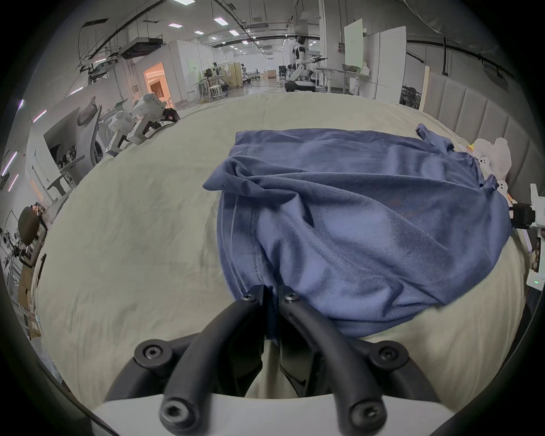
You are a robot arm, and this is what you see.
Taking depth into account, pixel (368, 315) and pixel (282, 243) are 78mm apart.
Pixel (176, 106) sits 4573mm from the camera.
Measured from the camera, pixel (225, 294) is 97mm away.
Comparing pixel (212, 192) and pixel (374, 215), the more distant object is pixel (212, 192).
Of pixel (368, 315) and pixel (248, 125), the one farther from the camera is pixel (248, 125).
The camera is separated from pixel (282, 243) by 113mm.
Going straight from pixel (248, 125) to pixel (212, 192) covers 219mm.
